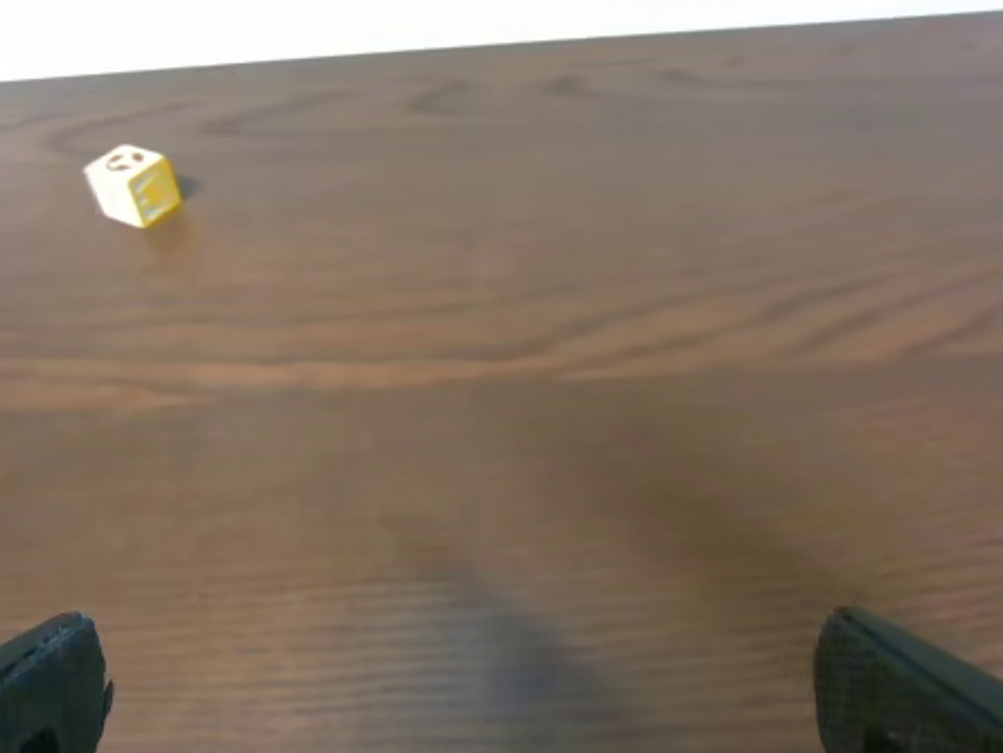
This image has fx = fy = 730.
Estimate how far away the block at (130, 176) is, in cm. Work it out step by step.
Physical size ≈ 4.4 cm
Opposite edges: (116, 147), (153, 222)
Size in the image = √((153 − 116)² + (222 − 147)²) = 84 px
Depth = focal length × physical size / size in the image = 730 × 4.4 / 84 = 38.2 cm
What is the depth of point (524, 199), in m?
0.39
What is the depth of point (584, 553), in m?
0.24
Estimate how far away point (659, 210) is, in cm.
37.8
